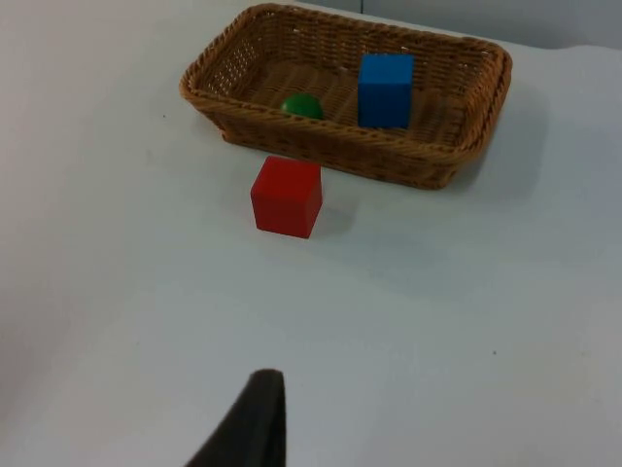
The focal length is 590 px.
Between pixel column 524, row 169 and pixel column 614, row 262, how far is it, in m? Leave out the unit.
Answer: 0.124
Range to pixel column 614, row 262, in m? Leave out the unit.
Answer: 0.490
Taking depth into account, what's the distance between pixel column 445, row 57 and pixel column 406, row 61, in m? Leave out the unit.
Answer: 0.066
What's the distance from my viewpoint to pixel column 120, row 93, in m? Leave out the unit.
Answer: 0.677
